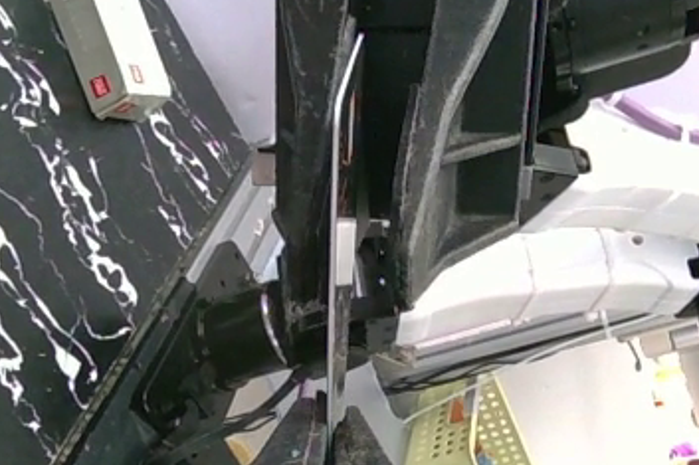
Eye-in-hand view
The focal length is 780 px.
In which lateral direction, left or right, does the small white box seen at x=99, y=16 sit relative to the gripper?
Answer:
left
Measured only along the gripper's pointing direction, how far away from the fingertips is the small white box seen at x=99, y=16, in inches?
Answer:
15.0 inches
